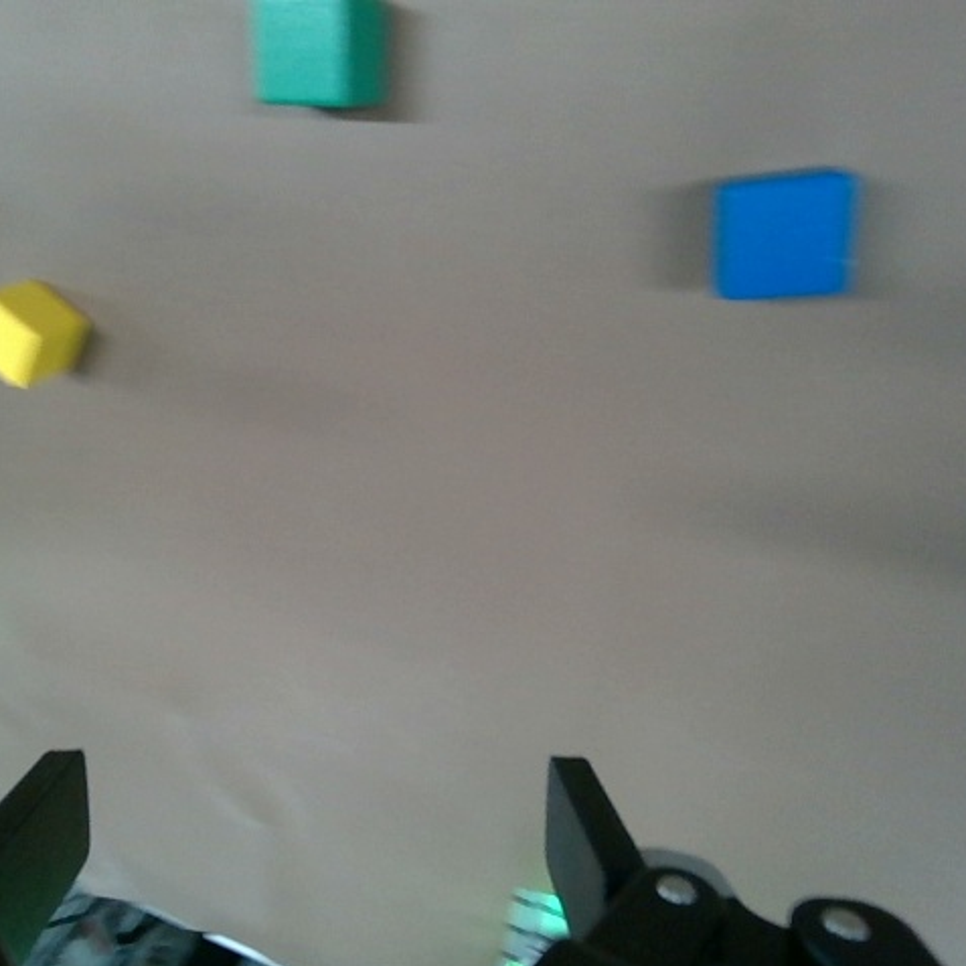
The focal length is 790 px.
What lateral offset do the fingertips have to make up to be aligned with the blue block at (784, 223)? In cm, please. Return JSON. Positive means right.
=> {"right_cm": 18}
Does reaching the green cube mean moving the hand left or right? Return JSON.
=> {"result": "left"}
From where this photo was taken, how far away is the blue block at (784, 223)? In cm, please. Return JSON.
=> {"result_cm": 33}
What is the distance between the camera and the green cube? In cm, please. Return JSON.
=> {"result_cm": 37}
